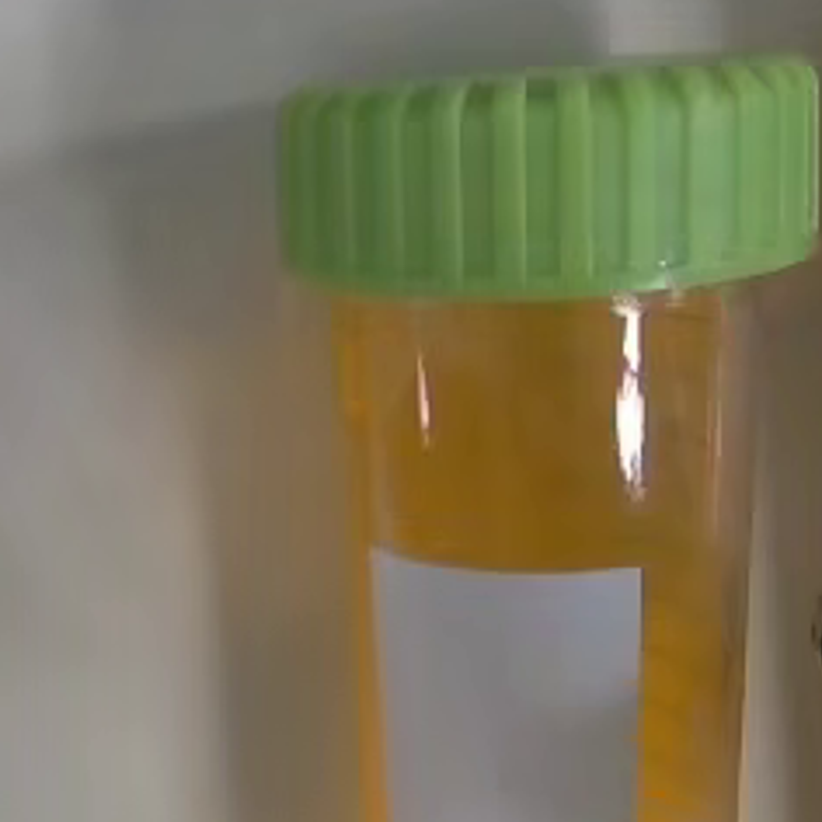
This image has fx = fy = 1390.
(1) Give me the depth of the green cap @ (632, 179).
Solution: 8.3 cm
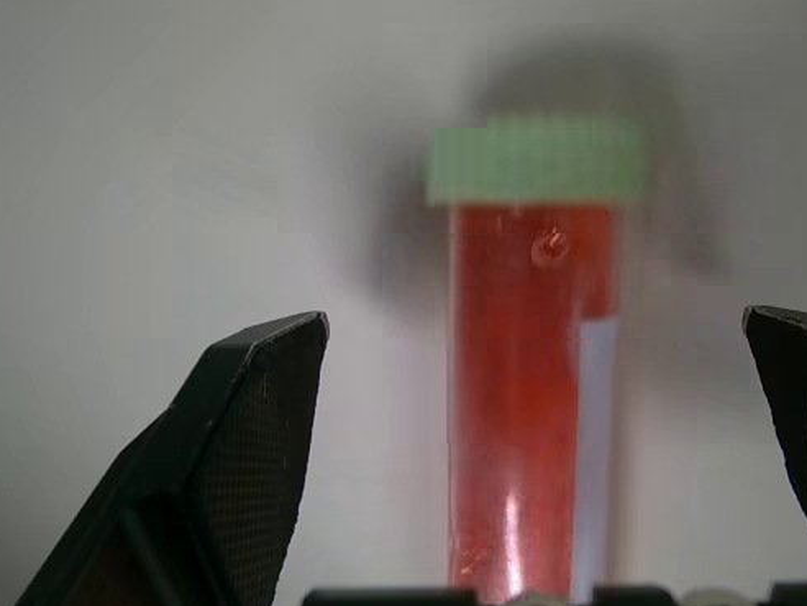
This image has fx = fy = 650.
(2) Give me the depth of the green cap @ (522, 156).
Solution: 9.8 cm
